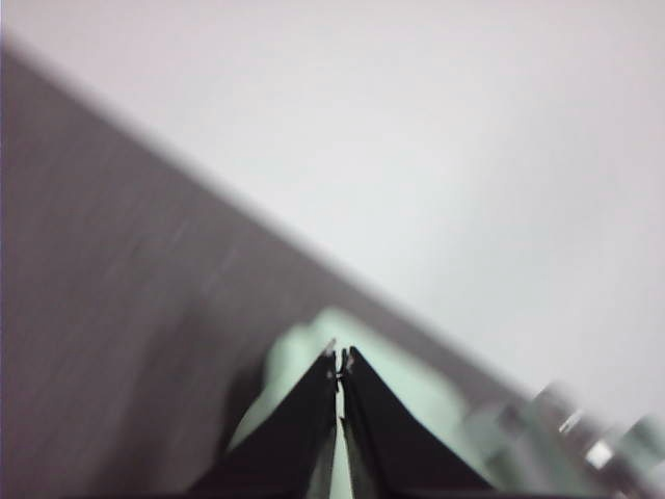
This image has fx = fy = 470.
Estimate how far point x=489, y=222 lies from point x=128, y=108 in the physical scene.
22.7 in
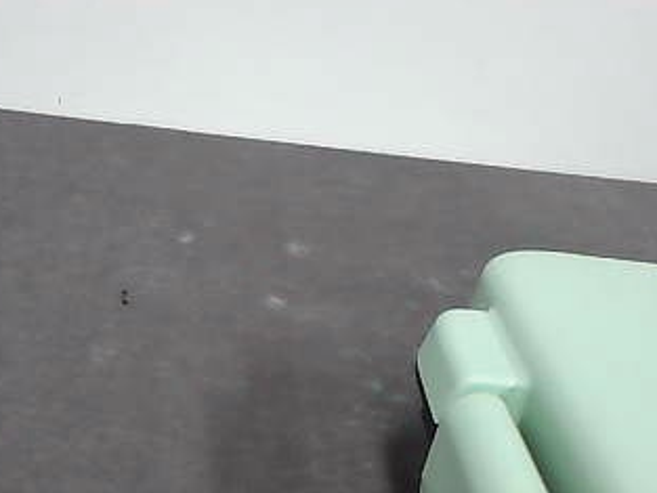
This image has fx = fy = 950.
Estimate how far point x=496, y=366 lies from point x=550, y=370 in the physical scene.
0.6 in
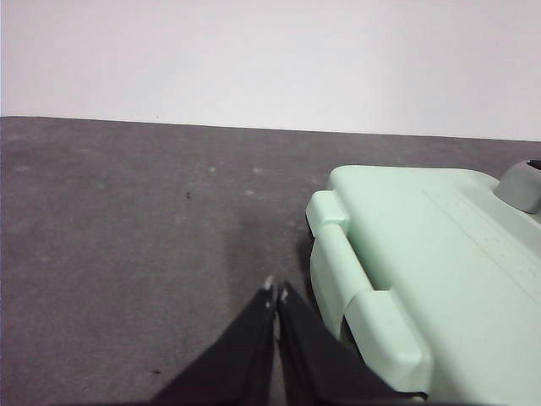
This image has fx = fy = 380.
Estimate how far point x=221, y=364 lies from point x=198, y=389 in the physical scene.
0.3 in
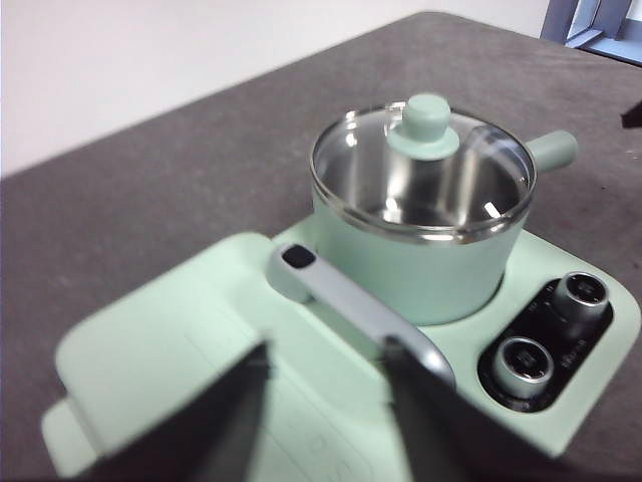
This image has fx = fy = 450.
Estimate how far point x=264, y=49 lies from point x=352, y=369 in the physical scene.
25.3 in
